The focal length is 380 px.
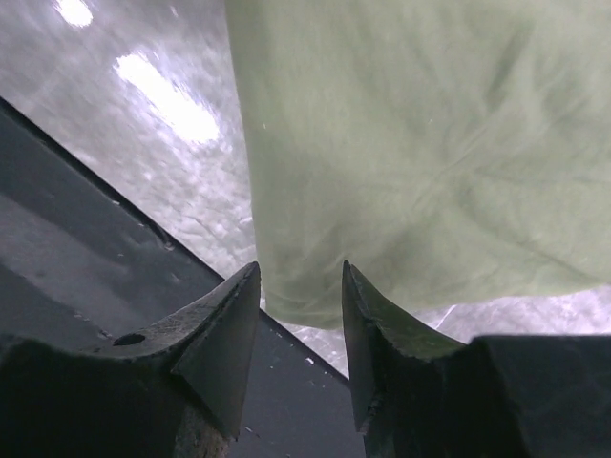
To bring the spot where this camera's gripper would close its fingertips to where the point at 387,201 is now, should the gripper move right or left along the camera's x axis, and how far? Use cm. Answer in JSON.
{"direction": "right", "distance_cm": 4.3}

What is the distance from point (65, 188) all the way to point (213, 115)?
0.264ft

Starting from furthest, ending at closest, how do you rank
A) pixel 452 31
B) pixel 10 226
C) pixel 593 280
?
pixel 593 280, pixel 10 226, pixel 452 31

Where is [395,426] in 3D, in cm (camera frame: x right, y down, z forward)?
(1.4, 3.4, 6.4)

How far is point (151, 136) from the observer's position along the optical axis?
17.6cm

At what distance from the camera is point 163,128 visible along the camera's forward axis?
175mm

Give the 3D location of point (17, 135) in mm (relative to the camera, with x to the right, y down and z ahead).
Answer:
(-136, -42, 171)

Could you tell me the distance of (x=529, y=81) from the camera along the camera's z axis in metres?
0.165

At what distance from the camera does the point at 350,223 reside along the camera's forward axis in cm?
19.7

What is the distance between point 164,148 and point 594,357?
0.181 m

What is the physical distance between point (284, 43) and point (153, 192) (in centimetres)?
9.4

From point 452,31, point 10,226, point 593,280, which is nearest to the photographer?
point 452,31

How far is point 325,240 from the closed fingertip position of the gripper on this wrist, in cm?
5.1

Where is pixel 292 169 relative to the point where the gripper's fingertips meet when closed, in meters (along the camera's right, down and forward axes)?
(-0.005, -0.047, 0.036)

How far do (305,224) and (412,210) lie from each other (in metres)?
0.057

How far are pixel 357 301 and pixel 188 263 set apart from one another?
0.402ft

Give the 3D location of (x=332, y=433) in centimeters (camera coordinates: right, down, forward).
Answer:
(1.3, 13.5, 24.3)

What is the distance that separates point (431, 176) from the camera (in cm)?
19.1

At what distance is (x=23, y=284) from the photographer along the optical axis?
19.2 cm

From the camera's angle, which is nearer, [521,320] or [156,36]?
[156,36]

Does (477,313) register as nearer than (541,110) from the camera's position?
No

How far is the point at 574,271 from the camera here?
216 millimetres

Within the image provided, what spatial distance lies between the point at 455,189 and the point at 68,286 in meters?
0.208

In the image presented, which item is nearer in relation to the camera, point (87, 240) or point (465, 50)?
point (465, 50)

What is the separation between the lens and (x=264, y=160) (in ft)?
0.600

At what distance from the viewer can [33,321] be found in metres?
0.199

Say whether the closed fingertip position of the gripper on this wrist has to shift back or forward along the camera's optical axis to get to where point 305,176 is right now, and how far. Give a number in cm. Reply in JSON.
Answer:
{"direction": "forward", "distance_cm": 3.7}
